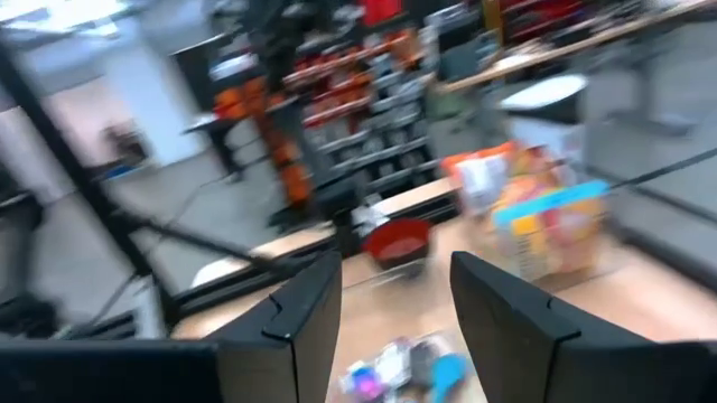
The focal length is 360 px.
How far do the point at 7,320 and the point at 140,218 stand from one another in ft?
0.985

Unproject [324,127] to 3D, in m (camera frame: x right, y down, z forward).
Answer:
(-0.220, -0.468, 2.208)

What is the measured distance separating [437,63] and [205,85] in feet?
10.795

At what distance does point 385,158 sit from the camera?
7.483 feet

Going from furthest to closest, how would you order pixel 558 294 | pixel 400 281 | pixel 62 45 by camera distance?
pixel 62 45, pixel 400 281, pixel 558 294

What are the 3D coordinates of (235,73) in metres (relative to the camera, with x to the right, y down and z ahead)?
(-0.820, -0.860, 2.375)

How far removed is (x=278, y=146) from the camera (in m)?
2.619

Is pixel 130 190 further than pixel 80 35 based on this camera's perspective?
Yes

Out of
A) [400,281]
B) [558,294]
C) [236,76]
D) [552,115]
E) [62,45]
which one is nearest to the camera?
[558,294]

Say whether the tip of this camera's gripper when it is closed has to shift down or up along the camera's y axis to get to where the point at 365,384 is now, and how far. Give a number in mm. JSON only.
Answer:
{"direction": "down", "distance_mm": 185}

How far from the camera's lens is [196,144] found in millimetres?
5176

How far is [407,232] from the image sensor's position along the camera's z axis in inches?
24.11

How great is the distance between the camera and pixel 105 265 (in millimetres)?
3166

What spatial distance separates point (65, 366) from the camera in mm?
35

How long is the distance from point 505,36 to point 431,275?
2.480 metres

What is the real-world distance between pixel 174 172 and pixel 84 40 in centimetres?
190.0

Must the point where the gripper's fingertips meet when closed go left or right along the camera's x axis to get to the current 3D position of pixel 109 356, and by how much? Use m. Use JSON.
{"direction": "left", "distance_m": 0.035}

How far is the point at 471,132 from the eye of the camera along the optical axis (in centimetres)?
346.2

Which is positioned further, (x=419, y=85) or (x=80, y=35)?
(x=80, y=35)

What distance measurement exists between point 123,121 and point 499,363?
5874 mm

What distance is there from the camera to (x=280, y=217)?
2.824 metres

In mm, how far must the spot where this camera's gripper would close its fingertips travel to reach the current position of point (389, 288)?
484

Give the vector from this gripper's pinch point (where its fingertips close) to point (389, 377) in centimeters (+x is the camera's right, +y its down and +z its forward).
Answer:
(2.2, 17.7, 29.6)

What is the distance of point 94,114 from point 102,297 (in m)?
3.225

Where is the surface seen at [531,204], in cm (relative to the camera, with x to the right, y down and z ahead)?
(19.7, 0.0, 41.5)

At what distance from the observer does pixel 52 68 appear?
4428 millimetres

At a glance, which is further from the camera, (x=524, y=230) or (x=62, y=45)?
(x=62, y=45)
